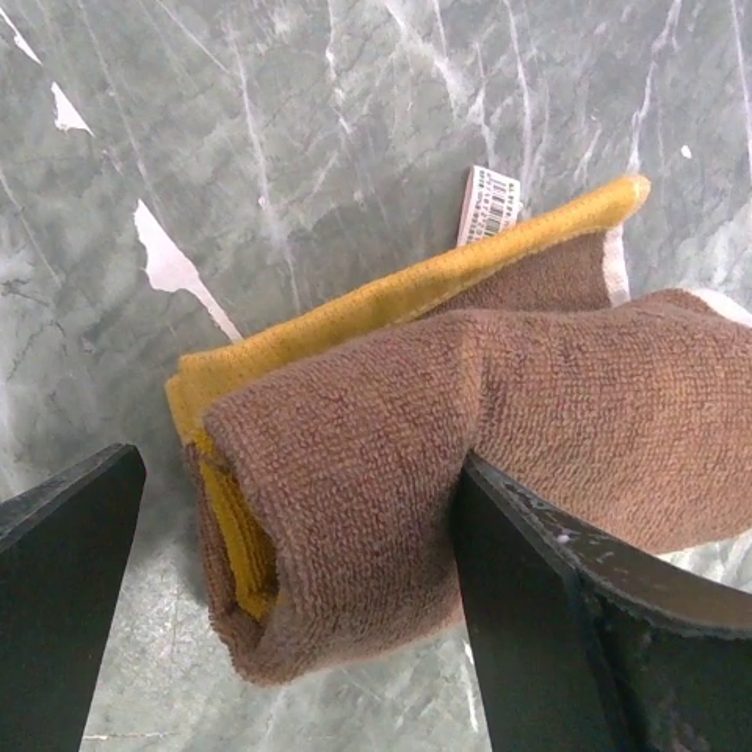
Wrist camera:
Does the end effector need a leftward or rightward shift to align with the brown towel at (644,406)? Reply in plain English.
It's right for the brown towel at (644,406).
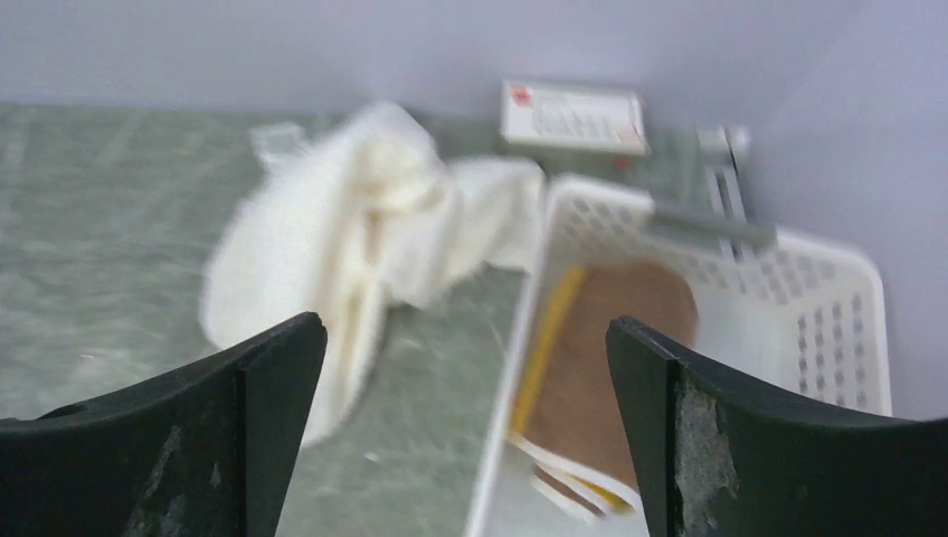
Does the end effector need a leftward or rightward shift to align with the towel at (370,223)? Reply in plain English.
It's left for the towel at (370,223).
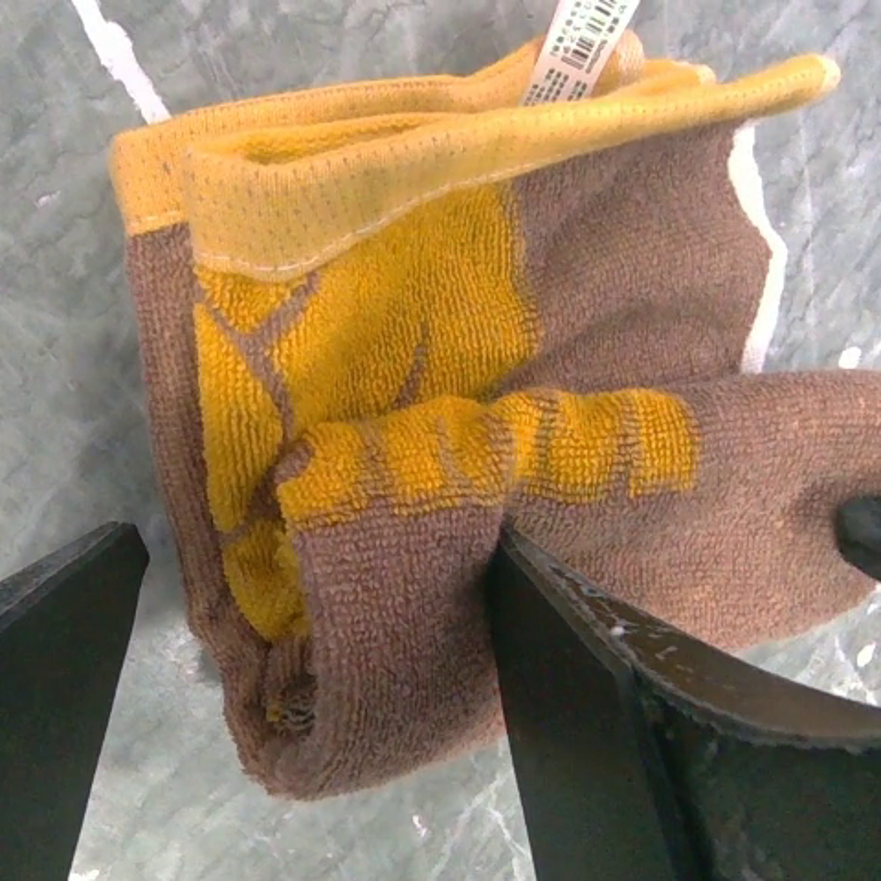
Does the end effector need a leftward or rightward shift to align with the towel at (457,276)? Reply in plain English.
It's right for the towel.
